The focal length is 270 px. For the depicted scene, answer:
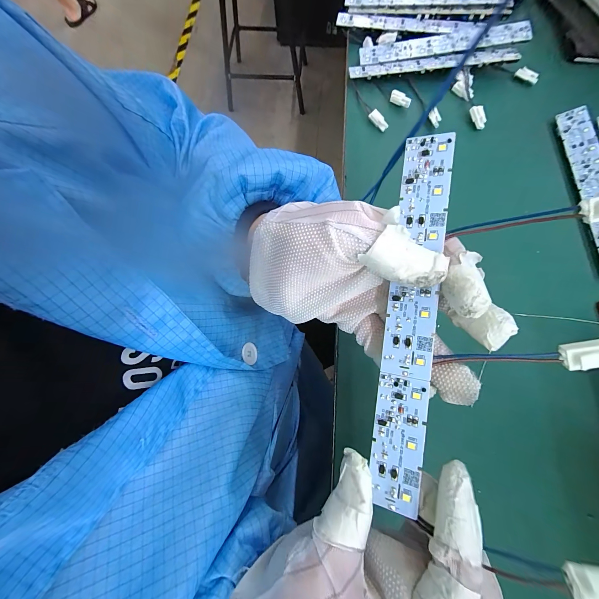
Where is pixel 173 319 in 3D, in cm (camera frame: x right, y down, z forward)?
(-7.6, 1.2, 16.1)

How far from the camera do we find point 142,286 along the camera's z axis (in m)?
0.150

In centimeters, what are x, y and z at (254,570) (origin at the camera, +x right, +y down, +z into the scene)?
(-2.6, 15.5, 15.5)

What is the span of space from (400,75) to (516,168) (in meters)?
0.178

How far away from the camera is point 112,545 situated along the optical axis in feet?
0.456

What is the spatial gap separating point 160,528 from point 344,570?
0.323 ft

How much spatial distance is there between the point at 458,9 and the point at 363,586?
22.27 inches

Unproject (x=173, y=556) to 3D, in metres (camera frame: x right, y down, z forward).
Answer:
(-0.065, 0.131, 0.138)

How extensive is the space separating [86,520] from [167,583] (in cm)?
4.9

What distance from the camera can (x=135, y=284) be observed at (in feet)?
0.484

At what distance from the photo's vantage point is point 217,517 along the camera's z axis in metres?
0.153

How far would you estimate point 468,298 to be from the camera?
11.8 centimetres

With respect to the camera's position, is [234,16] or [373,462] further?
[234,16]

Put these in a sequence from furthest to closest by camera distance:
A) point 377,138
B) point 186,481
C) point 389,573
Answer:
point 377,138 > point 186,481 > point 389,573

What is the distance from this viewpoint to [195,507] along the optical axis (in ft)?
0.501

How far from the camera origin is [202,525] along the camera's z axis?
14.8 cm

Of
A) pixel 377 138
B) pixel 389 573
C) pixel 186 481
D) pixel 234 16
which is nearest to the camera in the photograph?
pixel 389 573

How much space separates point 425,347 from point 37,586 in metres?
0.203

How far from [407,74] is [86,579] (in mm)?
504

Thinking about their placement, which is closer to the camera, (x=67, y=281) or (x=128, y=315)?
(x=67, y=281)

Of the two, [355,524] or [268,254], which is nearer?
[355,524]

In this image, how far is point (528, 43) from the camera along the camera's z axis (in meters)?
0.323

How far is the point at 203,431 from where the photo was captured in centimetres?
18.6
